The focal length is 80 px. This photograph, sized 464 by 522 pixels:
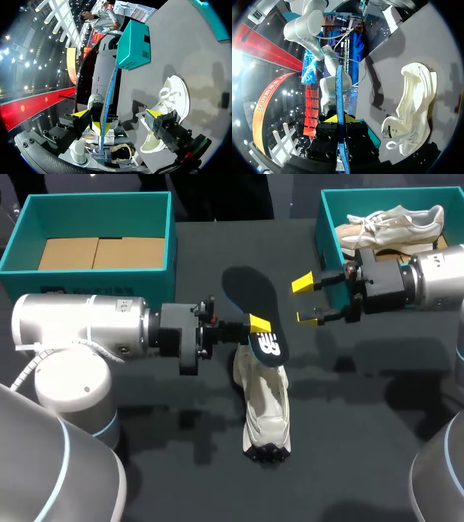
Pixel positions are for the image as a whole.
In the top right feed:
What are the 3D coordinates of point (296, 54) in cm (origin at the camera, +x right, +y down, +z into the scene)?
(-353.0, -233.3, 437.5)

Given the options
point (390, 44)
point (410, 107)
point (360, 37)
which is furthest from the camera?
point (360, 37)

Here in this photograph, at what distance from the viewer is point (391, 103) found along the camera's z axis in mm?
325

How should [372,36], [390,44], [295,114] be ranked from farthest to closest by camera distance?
[295,114], [372,36], [390,44]

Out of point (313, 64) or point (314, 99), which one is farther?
point (314, 99)

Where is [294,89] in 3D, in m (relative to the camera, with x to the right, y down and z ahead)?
(-3.620, 0.179, 4.588)

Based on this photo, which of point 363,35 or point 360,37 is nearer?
point 360,37

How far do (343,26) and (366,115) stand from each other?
445.7 cm

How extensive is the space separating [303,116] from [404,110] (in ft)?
21.11

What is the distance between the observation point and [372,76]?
56.6 cm

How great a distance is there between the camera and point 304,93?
202.78 inches

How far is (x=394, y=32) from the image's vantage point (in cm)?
25.6

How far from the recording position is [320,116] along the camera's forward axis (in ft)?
0.78

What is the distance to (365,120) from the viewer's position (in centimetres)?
62.8

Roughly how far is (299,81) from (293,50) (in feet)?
7.67

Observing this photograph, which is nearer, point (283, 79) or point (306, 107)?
point (283, 79)

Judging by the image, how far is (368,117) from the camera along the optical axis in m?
0.57

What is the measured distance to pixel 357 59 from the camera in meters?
2.37

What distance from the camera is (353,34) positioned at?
238.5 centimetres

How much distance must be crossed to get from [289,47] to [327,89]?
5304 millimetres

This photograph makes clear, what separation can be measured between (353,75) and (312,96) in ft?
13.12

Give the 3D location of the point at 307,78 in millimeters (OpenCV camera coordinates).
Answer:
(-1221, -269, 2250)

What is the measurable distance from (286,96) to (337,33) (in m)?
4.58
